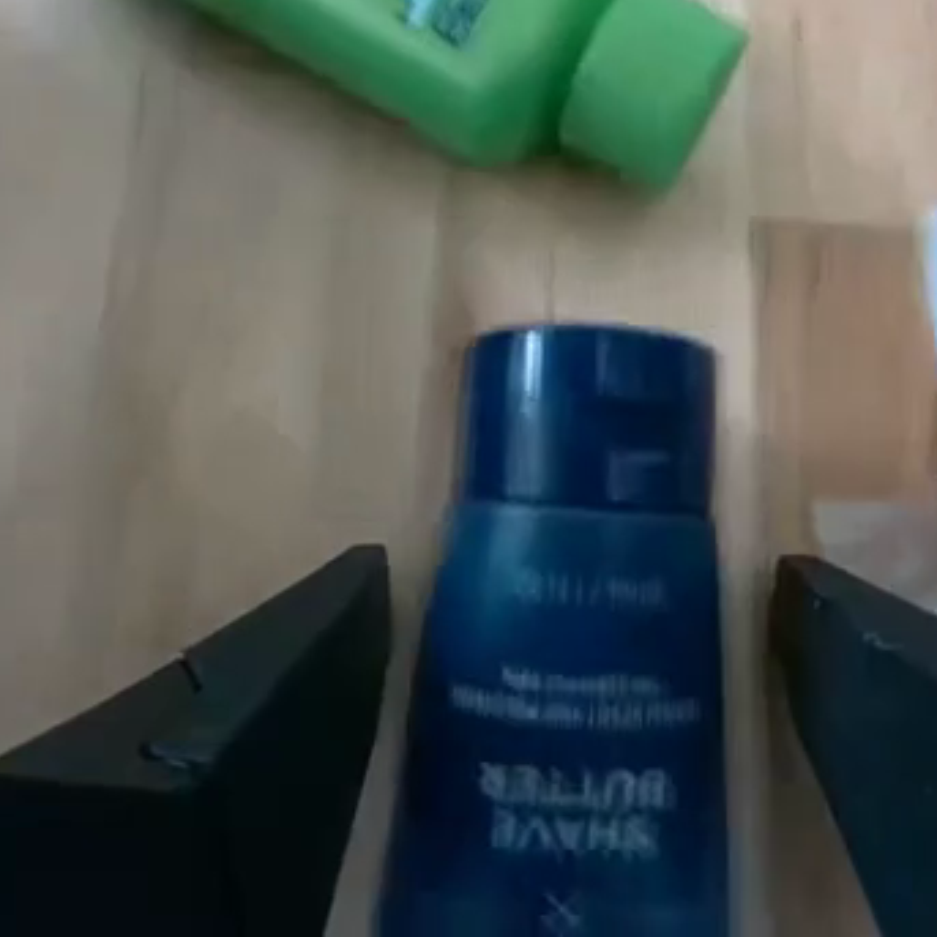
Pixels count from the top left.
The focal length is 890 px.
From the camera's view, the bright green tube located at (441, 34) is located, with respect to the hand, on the left.
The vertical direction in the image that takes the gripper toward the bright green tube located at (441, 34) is up.
